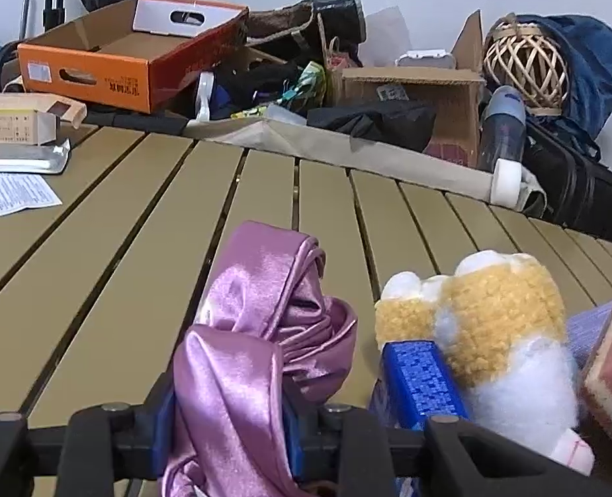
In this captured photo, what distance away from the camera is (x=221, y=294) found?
163mm

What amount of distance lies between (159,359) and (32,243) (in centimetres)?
14.6

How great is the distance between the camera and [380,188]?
0.551 metres

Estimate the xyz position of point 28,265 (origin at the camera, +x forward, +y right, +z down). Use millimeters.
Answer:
(289, -181, 11)

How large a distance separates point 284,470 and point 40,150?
17.67 inches

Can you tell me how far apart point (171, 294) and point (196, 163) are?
237 millimetres

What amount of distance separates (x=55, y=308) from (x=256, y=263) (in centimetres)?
16.3

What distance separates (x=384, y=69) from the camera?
699mm

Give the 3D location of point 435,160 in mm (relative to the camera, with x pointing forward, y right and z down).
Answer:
(611, 167, -111)

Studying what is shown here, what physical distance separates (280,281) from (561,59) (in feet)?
3.312

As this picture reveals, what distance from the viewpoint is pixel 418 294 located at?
0.788 feet

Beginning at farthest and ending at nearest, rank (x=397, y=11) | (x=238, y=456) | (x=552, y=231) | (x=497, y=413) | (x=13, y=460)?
1. (x=397, y=11)
2. (x=552, y=231)
3. (x=497, y=413)
4. (x=238, y=456)
5. (x=13, y=460)

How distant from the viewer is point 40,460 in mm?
83

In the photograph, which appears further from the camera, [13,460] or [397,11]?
[397,11]

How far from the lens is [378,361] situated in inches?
11.36

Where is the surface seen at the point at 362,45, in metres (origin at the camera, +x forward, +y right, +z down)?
(0.940, 0.125, -0.407)

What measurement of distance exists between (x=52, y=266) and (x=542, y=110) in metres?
0.987

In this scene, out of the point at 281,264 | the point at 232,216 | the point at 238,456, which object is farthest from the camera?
the point at 232,216

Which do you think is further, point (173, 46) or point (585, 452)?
point (173, 46)

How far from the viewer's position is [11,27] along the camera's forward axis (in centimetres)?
94.6

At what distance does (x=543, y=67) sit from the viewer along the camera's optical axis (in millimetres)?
921

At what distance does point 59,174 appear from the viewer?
1.375 ft

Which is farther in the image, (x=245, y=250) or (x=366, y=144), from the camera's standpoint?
(x=366, y=144)
